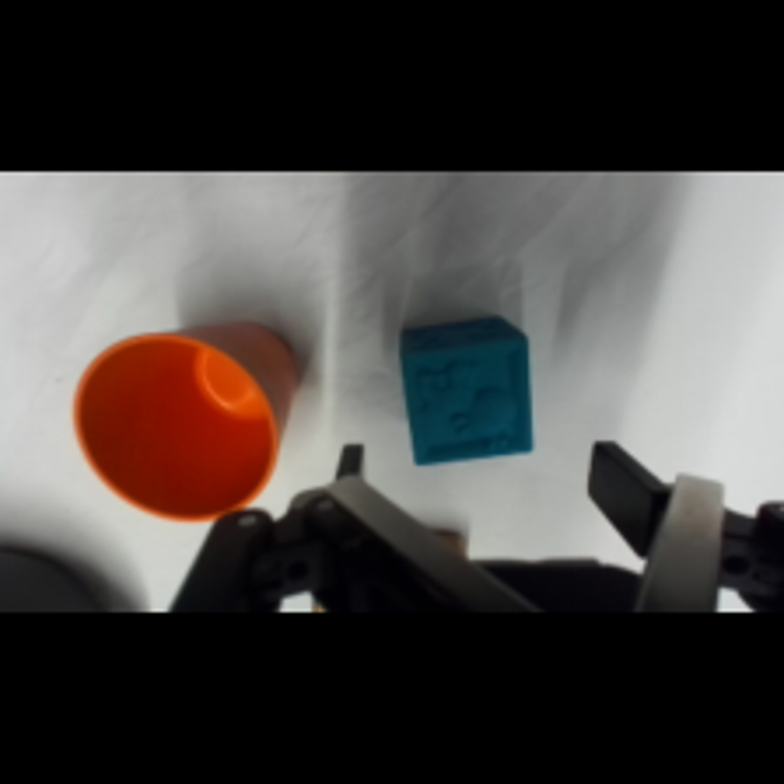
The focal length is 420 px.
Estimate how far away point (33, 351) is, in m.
0.237
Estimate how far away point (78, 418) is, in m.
0.163
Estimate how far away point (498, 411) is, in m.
0.188
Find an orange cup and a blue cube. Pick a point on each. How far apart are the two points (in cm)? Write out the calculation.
Orange cup: pixel (180, 421), depth ≈ 21.4 cm
Blue cube: pixel (467, 390), depth ≈ 18.7 cm
Gap in the image plane ≈ 14.1 cm
Depth gap = 21.4 − 18.7 = 2.7 cm
Total distance = √(gap in the image plane² + depth gap²) = √(14.1² + 2.7²) = 14.4 cm
